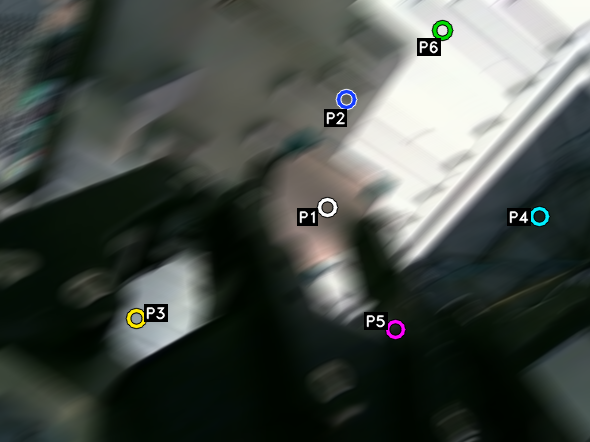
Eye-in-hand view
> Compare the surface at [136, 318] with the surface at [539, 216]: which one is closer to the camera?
The surface at [136, 318]
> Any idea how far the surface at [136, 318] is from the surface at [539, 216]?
135.0 centimetres
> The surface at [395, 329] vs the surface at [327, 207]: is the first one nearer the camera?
Yes
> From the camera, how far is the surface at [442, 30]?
29.1 centimetres
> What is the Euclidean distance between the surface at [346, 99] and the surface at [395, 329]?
24.6 centimetres
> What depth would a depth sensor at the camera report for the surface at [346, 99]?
30.5 centimetres
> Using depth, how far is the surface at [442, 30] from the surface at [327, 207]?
23.4 centimetres
